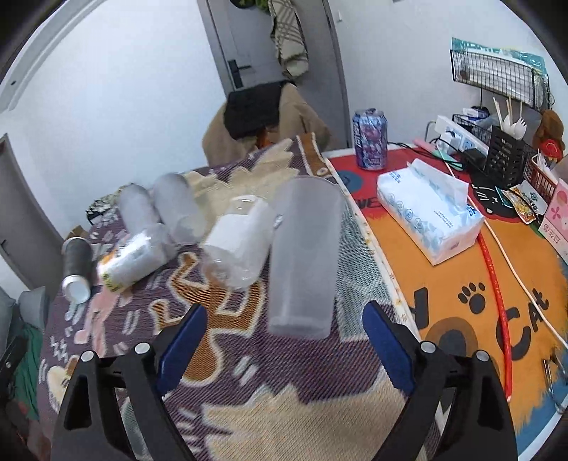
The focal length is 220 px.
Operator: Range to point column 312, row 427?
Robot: Roughly 12.9 cm
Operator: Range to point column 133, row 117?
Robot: Roughly 120.9 cm
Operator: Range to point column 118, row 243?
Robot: Roughly 39.8 cm
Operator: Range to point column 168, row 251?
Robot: Roughly 29.0 cm
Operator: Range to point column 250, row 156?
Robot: Roughly 42.9 cm
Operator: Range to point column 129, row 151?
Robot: Roughly 138.8 cm
